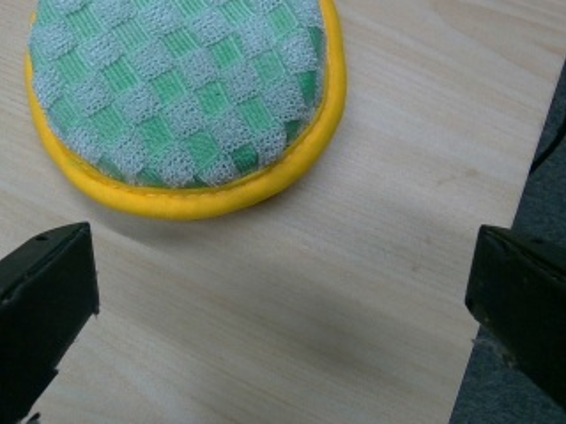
The estimated depth of the spot at 7,136 from the camera is 14 cm.
In terms of distance to the camera, between the spot at 292,119 and the spot at 519,142 the larger belongs to the spot at 519,142.
Relative to the camera, the spot at 377,98 sits at a depth of 16 cm.
Of the spot at 432,228 and the spot at 211,188, the shallower in depth is the spot at 211,188.
The depth of the spot at 448,239 is 15 cm.
